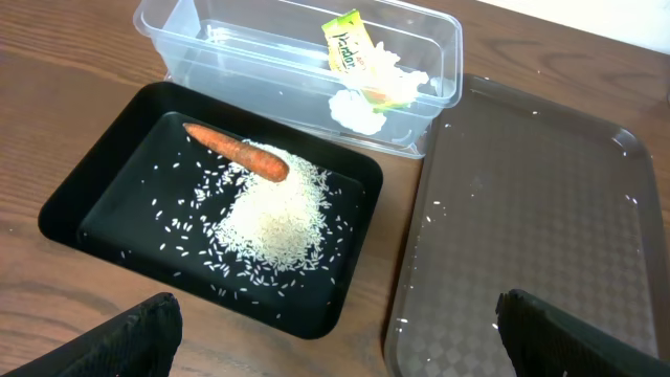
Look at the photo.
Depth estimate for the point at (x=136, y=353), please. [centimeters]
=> 7.5 centimeters.
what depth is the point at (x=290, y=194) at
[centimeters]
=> 36.6 centimeters.
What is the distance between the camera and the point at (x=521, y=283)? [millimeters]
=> 363 millimeters.
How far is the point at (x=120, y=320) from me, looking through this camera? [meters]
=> 0.071 meters.
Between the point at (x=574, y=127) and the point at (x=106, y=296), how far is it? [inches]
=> 23.4 inches.
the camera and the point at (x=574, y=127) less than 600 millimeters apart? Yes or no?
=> Yes.
